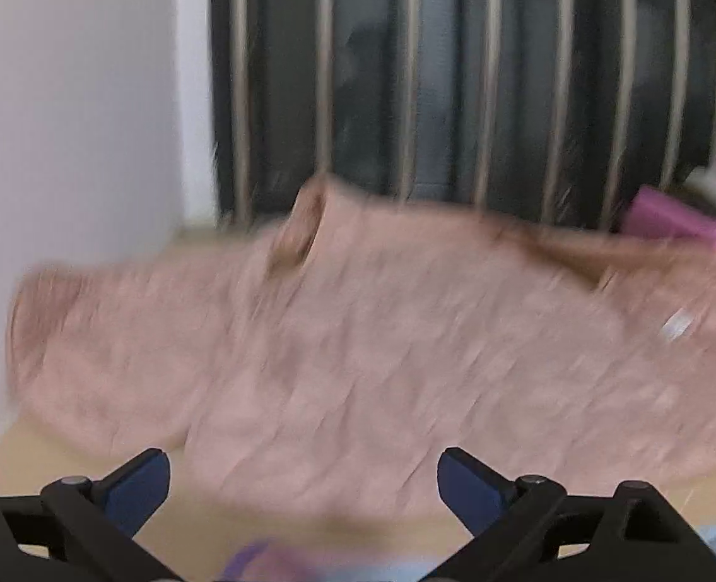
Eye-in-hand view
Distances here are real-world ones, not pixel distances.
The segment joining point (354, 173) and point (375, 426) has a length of 53.8 cm.
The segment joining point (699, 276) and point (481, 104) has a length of 43.9 cm.
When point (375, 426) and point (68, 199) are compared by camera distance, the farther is point (68, 199).
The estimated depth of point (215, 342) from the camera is 43.1 cm.
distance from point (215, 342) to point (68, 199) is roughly 23.7 cm
